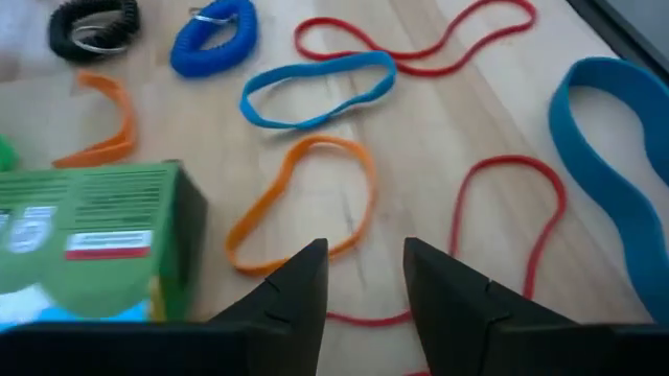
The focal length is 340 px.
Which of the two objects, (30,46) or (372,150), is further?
(30,46)

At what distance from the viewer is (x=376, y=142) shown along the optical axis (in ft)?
0.474

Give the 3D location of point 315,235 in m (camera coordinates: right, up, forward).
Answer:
(-0.008, -0.016, 0.124)

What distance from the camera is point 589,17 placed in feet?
0.590

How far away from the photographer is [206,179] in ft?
0.455

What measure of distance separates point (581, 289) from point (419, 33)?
14.0cm

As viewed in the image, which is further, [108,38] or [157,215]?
[108,38]

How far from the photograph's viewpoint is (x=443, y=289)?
0.250 feet

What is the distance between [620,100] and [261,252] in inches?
6.63

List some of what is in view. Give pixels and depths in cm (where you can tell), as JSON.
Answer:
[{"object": "orange rubber band", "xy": [304, 198]}, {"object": "green-and-white packet", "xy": [95, 240], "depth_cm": 9.7}, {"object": "red band", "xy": [502, 230]}]

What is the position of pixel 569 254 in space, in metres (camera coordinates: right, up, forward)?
(0.081, -0.022, 0.117)

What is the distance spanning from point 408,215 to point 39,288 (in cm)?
11.4

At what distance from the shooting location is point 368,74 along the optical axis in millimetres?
164

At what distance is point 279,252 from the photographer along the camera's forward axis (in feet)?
0.399

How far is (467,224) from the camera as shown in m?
0.124

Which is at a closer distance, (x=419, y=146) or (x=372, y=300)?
(x=372, y=300)

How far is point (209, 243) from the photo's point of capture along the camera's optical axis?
125 millimetres

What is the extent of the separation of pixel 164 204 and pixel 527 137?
141mm
